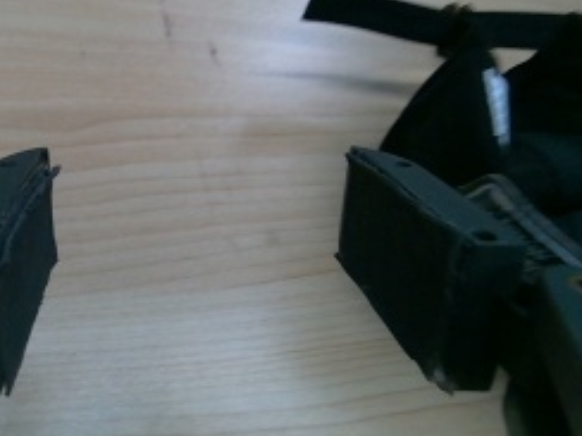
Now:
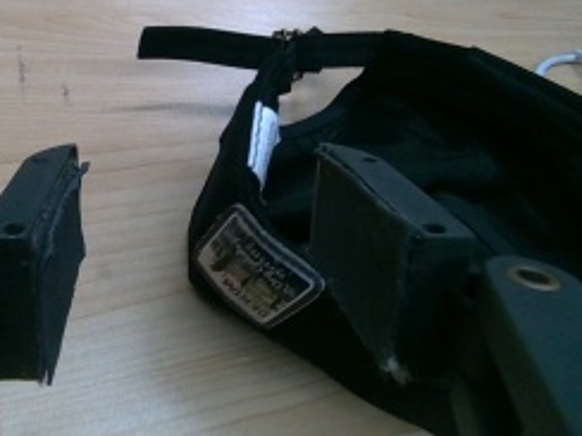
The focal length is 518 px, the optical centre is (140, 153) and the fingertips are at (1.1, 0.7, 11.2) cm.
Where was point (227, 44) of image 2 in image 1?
[395, 13]
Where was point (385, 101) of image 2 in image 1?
[554, 89]
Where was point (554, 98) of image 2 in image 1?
out of view
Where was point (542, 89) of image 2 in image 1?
out of view
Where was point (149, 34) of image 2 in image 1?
out of view
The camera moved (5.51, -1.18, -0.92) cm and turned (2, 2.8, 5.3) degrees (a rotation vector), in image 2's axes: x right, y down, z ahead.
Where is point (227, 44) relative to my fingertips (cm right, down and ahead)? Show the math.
In image 1: (395, 13)
Lens distortion: small
Corrected for the turn = (395, 13) rotated by (-2, -2.8, -5.3) degrees = (349, 14)
Parallax in x = 349 - 227 = 122 px
Pixels from centre = 349 - 140 = 209 px
Depth = (focal length * move right - pixels from centre * move ahead) / parallax = (518 * 5.51 - 209 * (-0.92)) / 122 = (2854.18 - (-192.28)) / 122 = 3046.46 / 122 = 25.0 cm
Right of the camera = (x - centre x) * depth / focal length = (227 - 140) * 25.0 / 518 = 4.2 cm
Down from the camera = (y - centre y) * depth / focal length = (44 - 153) * 25.0 / 518 = -5.3 cm
From the fingertips = (right, down, depth) - fingertips = (4.2, -5.3, 25.0) - (1.1, 0.7, 11.2) = (3.1, -6.0, 13.8) cm
If I closed now, would that point be between the fingertips? no
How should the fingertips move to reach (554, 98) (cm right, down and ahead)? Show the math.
In image 1: out of view, so can't triangulate
Depth ~ 21.7 cm
Right of the camera ~ 17.6 cm
Down from the camera ~ -2.3 cm
From the fingertips = (right, down, depth) - fingertips = (17.6, -2.3, 21.7) - (1.1, 0.7, 11.2) = (16.5, -3.0, 10.5) cm
If I closed now, would that point be between the fingertips? no
